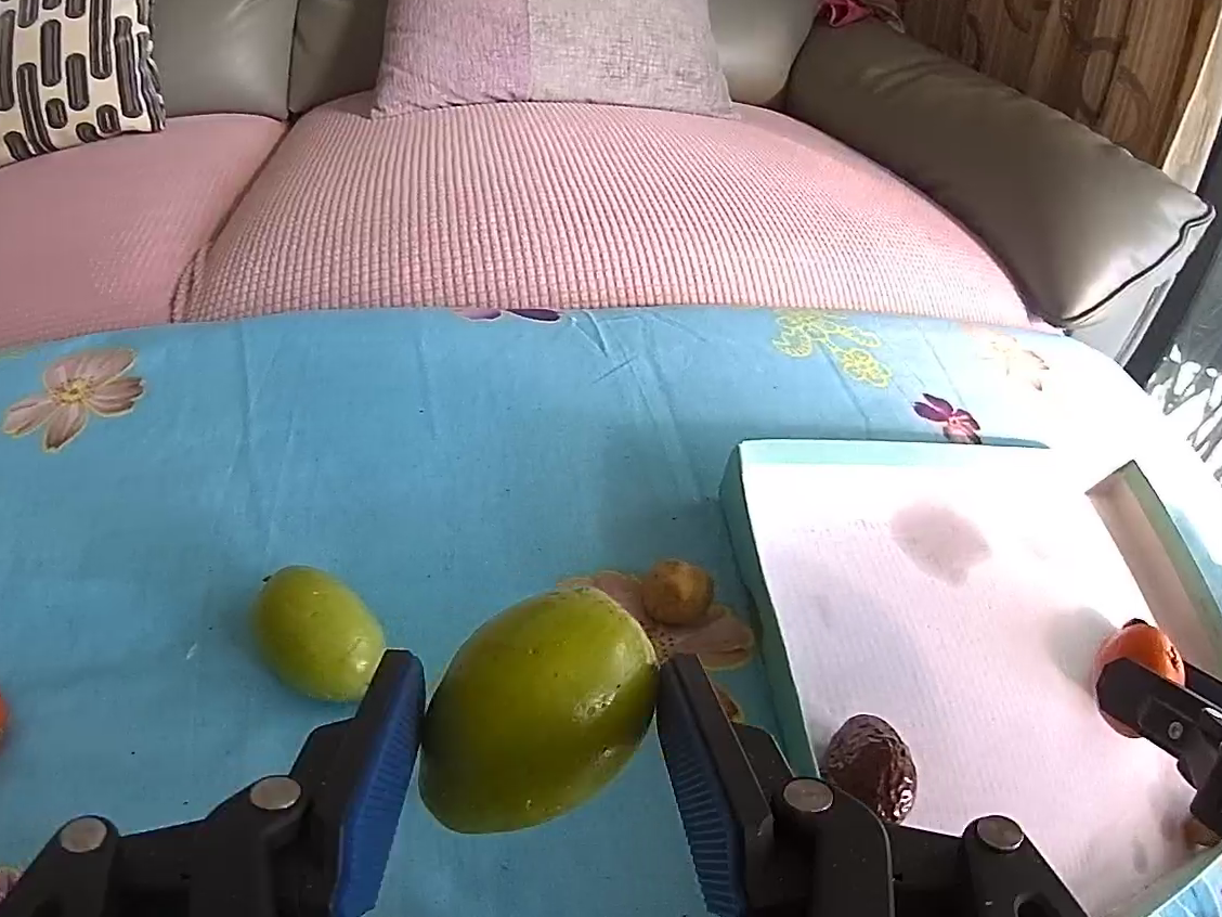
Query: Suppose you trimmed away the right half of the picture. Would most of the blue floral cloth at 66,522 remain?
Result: Yes.
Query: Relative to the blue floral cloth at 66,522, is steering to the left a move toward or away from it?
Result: Toward.
